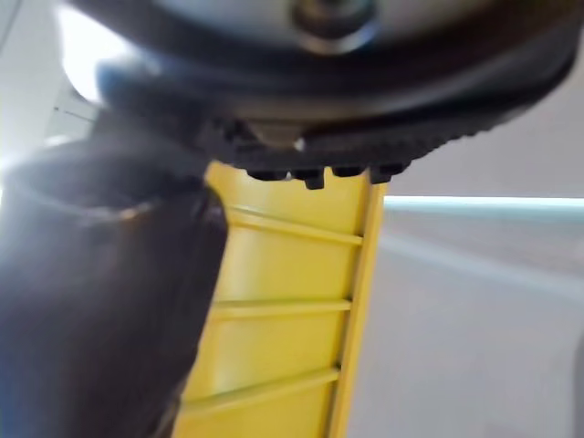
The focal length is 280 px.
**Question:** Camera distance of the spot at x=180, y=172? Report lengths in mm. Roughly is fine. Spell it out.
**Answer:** sixty-six millimetres

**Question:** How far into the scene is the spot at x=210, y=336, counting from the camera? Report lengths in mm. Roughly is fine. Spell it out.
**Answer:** two hundred two millimetres

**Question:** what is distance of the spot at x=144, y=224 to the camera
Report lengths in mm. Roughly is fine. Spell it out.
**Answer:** sixty millimetres

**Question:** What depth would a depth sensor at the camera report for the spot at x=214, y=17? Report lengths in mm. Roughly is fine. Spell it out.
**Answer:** fifty-one millimetres

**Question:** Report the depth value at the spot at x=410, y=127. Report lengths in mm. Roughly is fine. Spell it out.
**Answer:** sixty-nine millimetres

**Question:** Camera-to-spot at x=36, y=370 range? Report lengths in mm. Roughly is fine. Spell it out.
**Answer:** fifty-three millimetres

